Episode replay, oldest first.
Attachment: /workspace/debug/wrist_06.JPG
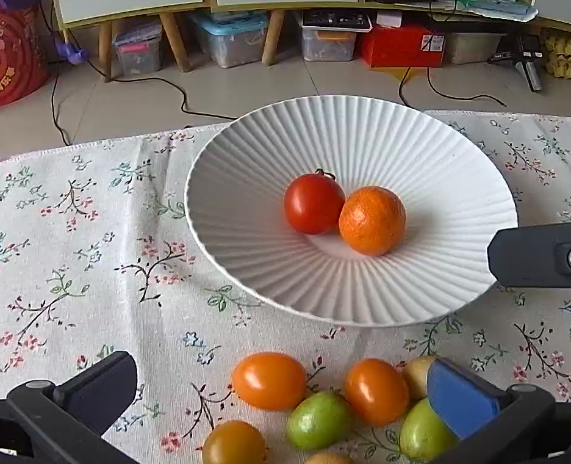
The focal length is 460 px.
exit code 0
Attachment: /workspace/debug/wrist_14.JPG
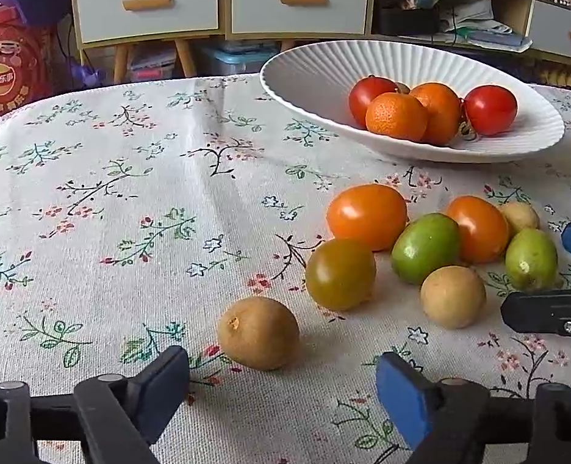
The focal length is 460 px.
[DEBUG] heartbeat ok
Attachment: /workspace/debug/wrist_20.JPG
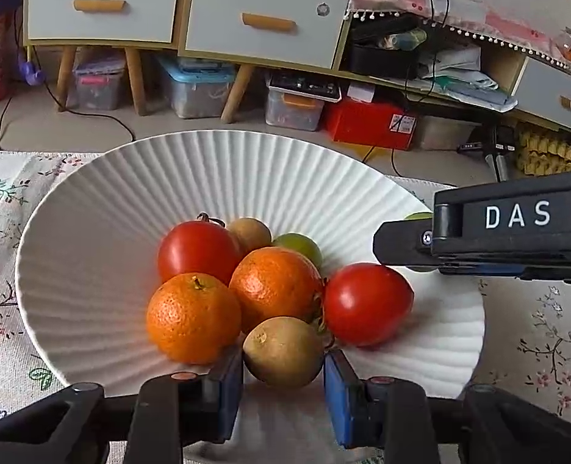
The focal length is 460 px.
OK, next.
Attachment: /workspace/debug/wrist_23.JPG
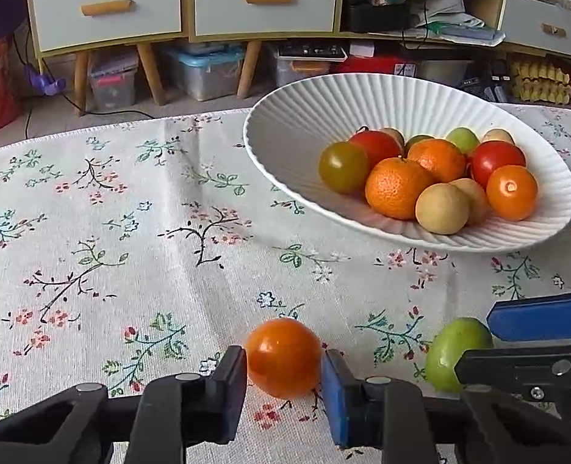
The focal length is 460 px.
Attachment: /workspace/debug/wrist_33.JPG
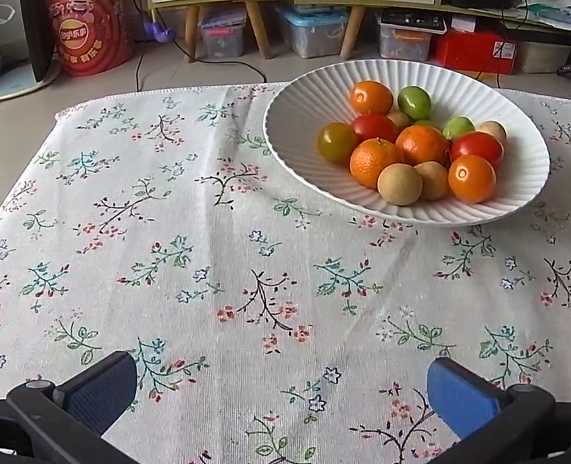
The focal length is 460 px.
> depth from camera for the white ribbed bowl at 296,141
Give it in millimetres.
313mm
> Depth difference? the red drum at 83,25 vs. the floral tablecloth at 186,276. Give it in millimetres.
845mm
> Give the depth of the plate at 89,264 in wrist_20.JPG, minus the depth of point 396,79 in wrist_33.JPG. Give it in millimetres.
-188mm
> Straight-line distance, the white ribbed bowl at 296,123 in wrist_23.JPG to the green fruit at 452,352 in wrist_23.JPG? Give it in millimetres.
185mm
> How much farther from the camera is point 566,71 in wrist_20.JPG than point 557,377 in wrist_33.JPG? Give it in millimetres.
886mm
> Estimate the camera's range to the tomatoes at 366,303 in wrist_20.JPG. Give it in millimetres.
174mm
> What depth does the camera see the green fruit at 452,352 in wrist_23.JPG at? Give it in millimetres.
165mm
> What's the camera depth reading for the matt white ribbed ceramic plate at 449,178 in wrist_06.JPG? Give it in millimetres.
306mm
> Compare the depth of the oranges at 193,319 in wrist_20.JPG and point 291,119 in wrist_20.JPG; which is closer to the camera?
the oranges at 193,319 in wrist_20.JPG
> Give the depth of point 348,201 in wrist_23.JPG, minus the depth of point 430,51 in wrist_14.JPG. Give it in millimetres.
-117mm
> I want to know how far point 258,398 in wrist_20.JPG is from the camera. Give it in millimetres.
151mm
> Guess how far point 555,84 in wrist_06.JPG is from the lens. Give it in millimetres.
1222mm
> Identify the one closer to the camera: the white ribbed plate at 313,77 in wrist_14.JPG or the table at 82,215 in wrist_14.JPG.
the table
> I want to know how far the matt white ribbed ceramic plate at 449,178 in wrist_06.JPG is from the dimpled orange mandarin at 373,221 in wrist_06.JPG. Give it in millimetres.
86mm
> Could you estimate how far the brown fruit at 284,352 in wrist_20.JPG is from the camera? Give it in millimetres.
142mm
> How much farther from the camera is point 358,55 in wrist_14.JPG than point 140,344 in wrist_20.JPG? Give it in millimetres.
191mm
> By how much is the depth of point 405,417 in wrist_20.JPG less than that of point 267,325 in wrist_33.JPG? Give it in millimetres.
166mm
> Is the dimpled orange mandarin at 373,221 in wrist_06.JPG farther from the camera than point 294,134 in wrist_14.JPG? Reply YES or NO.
NO
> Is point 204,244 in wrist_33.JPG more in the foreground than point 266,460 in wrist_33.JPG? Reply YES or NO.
NO
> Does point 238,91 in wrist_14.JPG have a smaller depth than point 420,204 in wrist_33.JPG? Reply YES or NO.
NO
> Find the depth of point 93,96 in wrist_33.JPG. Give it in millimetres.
1134mm
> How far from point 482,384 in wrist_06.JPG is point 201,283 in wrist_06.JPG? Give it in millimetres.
196mm
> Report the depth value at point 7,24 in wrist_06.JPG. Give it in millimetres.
945mm
